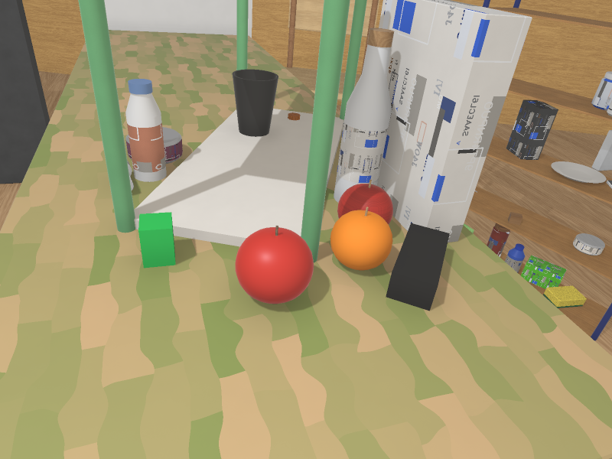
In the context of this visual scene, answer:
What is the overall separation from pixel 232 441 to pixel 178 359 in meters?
0.091

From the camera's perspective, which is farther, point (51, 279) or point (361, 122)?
point (361, 122)

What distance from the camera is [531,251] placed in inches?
71.08

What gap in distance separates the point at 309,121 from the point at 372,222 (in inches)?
18.56

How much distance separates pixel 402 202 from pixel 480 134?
0.449 feet

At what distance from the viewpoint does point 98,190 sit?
60.1 centimetres

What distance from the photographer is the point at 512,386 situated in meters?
0.379

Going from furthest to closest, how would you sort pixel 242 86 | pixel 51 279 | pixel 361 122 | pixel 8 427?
pixel 242 86, pixel 361 122, pixel 51 279, pixel 8 427

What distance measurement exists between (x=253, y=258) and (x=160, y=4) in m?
1.546

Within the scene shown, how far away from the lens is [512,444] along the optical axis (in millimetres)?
332

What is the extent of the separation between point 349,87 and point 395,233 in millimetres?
420

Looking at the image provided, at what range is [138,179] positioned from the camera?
637mm

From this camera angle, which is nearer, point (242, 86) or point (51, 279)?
point (51, 279)

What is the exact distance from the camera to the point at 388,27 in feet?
1.883

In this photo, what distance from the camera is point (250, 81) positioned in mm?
722

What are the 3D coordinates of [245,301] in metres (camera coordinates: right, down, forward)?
(-0.061, 0.073, 0.440)

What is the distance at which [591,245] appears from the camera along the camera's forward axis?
1.388 m

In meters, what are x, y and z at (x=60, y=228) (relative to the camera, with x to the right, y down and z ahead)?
(-0.293, -0.001, 0.518)

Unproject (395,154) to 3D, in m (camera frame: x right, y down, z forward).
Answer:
(0.122, -0.102, 0.589)

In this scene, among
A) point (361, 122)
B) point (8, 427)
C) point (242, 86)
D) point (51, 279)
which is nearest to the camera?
point (8, 427)

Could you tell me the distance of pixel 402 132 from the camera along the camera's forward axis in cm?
56.9

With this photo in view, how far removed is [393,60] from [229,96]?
555 mm
